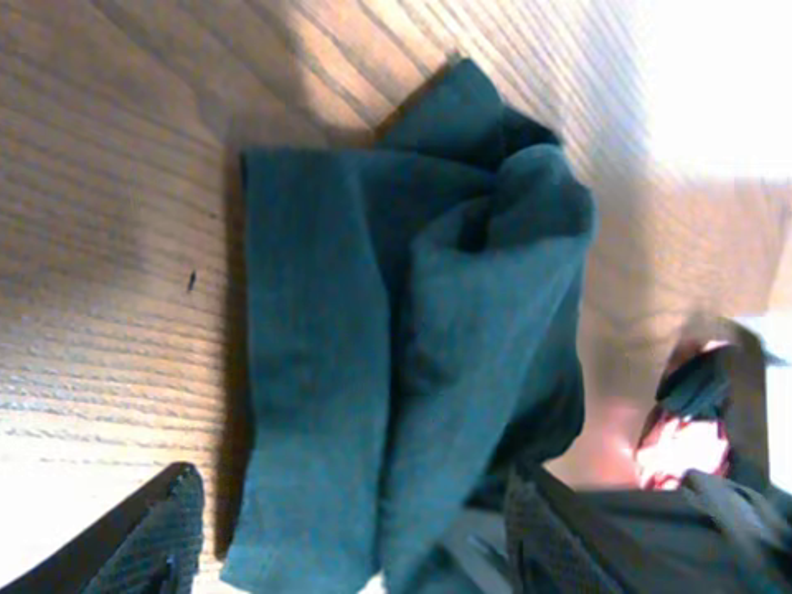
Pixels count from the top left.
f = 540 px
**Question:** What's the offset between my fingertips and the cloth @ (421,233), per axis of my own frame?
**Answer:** right: 1.1 inches, then up: 0.4 inches, then forward: 4.2 inches

